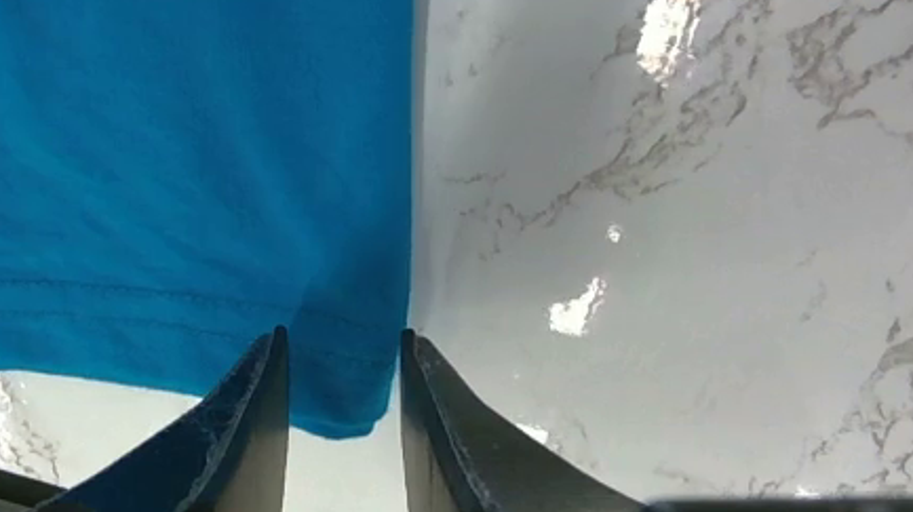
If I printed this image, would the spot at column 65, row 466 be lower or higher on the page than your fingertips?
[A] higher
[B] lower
B
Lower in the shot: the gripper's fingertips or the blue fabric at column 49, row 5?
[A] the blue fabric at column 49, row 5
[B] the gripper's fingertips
B
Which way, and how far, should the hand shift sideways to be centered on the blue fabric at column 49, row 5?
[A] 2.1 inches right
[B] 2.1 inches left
B
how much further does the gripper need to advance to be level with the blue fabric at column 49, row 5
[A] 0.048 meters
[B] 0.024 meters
A
